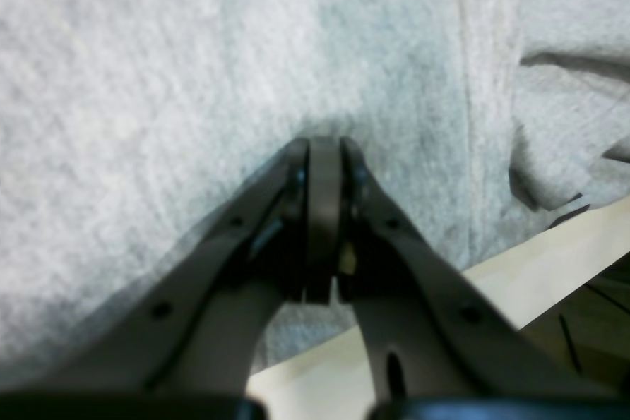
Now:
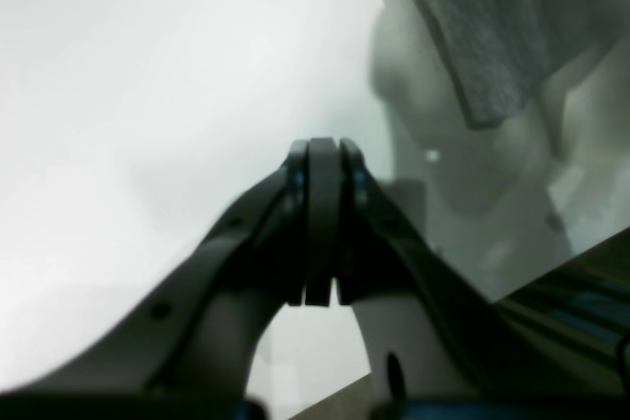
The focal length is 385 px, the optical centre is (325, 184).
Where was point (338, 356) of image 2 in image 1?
out of view
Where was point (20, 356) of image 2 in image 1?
out of view
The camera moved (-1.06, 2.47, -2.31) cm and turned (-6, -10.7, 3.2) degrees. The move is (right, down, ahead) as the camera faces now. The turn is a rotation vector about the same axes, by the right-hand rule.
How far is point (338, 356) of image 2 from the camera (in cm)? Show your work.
In image 1: out of view, so can't triangulate
Estimated depth ≈ 17.3 cm
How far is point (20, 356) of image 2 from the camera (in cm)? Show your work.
In image 1: out of view, so can't triangulate
Estimated depth ≈ 14.2 cm
